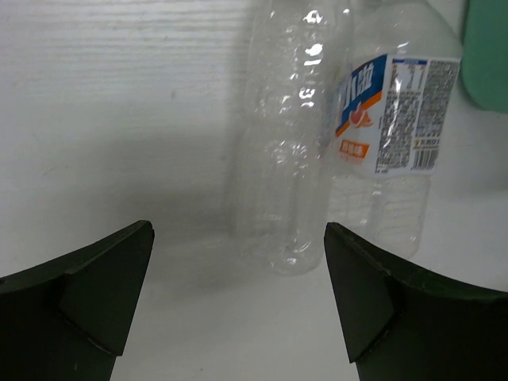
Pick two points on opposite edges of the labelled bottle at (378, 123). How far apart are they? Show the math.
Actual span ≈ 6.2 cm
Edge pixels: (341, 118), (441, 133)
Apparent span = sqrt((441 - 341)^2 + (133 - 118)^2) = 101 px
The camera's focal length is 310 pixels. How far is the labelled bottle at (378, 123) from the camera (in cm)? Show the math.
Distance = focal length * actual span / apparent span = 310 * 6.2 / 101 = 19.0 cm
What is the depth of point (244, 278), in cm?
26.3
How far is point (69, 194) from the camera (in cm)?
20.4
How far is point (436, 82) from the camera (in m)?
0.181
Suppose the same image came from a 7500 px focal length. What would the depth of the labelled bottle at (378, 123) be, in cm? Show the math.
Distance = focal length * actual span / apparent span = 7500 * 6.2 / 101 = 460.4 cm
